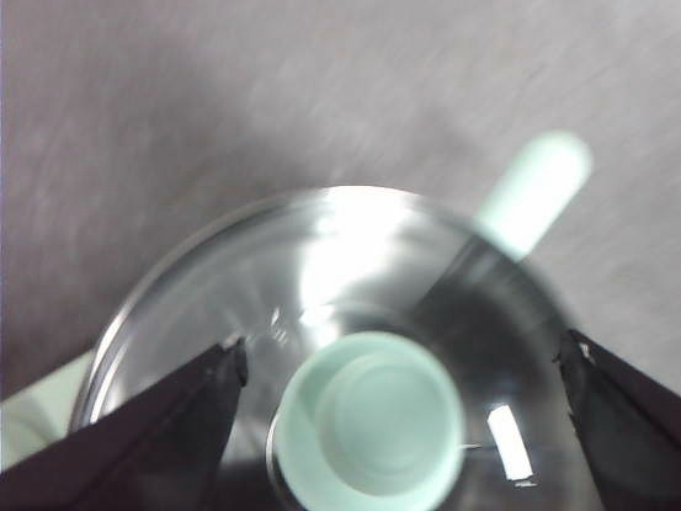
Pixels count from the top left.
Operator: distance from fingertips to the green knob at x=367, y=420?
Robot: It's 2.4 centimetres.
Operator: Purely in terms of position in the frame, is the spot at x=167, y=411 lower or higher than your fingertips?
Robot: The spot at x=167, y=411 is lower in the frame.
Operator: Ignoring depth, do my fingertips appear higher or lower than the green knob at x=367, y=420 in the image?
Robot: The fingertips are higher in the image.
